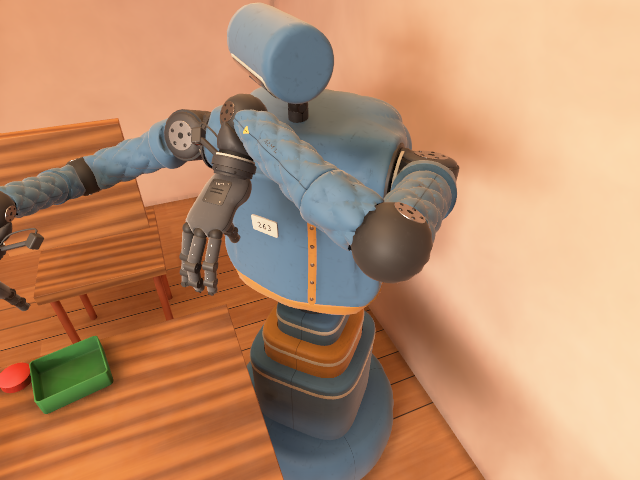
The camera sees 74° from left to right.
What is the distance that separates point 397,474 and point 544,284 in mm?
867

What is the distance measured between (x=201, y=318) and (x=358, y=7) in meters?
1.19

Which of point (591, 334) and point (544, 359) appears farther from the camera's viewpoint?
point (544, 359)

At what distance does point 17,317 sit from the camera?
1.96 m

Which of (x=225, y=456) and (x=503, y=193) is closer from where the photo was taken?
(x=225, y=456)

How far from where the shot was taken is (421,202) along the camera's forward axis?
0.52 metres

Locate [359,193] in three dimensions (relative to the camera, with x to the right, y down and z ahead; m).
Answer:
(0.045, -0.053, 0.480)

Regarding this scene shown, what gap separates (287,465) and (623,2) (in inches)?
54.29

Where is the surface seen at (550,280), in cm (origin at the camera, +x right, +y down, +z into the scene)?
(53.4, 9.4, 97.5)

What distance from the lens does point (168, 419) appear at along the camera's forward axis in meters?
0.81

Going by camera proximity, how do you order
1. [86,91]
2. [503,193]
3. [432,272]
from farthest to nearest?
[86,91] → [432,272] → [503,193]

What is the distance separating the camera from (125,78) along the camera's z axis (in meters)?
2.21

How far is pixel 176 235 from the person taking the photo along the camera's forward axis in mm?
2452

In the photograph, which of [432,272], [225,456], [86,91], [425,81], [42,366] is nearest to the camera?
[225,456]

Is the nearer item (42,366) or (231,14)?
(42,366)

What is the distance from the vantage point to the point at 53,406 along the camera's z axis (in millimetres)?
810

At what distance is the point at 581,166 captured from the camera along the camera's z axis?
837 millimetres

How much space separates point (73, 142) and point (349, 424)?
1.16m

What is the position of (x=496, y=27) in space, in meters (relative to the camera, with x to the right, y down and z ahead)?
(0.398, -0.480, 0.950)

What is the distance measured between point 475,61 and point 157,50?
1778 mm

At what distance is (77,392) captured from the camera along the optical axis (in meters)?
0.82

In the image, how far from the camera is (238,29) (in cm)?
69.1

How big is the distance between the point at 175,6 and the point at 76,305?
1553 millimetres
